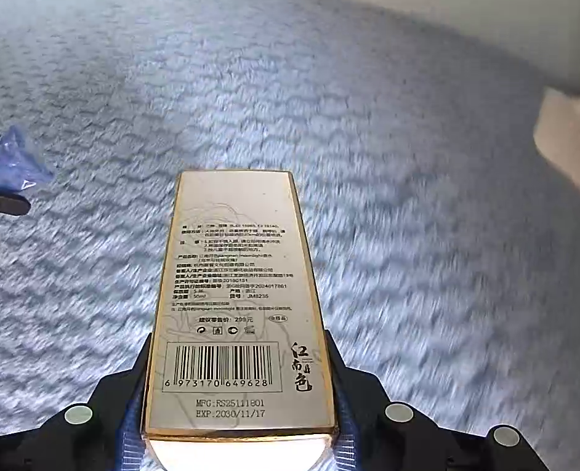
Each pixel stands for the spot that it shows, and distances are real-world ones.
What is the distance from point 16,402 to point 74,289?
0.332ft

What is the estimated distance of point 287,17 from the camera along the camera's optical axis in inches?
15.50

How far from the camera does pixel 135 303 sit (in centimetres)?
24.3

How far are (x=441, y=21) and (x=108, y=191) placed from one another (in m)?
0.44

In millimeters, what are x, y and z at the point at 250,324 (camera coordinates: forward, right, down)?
(92, -10, 22)

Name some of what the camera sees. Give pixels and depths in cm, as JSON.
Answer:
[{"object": "gold-edged cardboard box", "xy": [234, 292], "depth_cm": 9.9}]

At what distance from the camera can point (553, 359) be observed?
0.751ft

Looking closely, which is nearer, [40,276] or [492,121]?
[40,276]

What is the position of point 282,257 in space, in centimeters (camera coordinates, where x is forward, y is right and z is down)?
(10.9, -0.2, 0.6)

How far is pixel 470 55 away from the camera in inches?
14.71

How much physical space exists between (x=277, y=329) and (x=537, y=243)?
27.9 centimetres

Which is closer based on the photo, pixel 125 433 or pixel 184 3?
pixel 125 433

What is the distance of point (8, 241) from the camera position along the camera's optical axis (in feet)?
0.86

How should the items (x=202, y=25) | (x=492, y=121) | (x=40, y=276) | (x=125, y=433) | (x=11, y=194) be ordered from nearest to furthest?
(x=125, y=433) < (x=11, y=194) < (x=40, y=276) < (x=492, y=121) < (x=202, y=25)

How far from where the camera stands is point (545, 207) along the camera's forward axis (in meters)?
0.29

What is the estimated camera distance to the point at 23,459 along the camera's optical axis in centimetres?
5.4

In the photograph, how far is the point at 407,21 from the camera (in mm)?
399

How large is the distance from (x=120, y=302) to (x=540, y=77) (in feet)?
1.71
